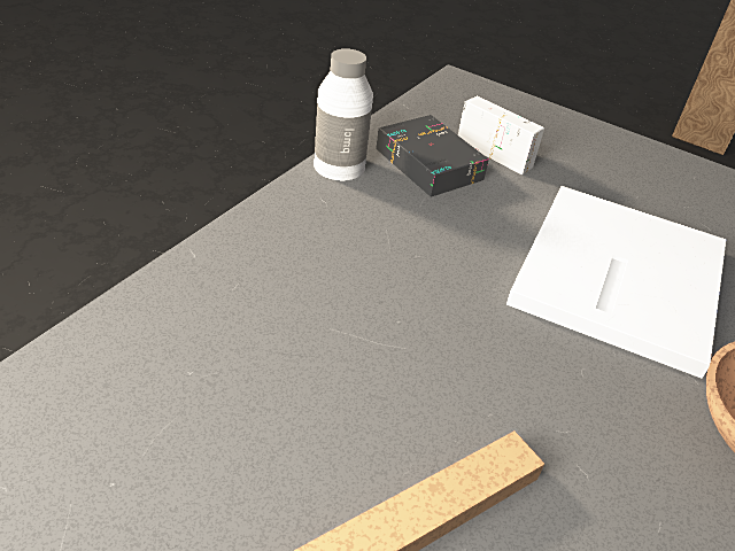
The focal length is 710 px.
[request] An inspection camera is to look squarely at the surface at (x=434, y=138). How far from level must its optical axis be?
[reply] 90 deg
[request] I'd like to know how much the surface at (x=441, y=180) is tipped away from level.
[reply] 90 deg
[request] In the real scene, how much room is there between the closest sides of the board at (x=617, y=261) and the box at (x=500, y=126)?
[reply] 1.8 inches
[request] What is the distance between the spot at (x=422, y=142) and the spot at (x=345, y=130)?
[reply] 3.5 inches
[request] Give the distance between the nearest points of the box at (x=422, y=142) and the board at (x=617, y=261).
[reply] 2.7 inches
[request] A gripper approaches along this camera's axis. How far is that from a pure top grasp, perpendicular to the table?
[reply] 49 deg
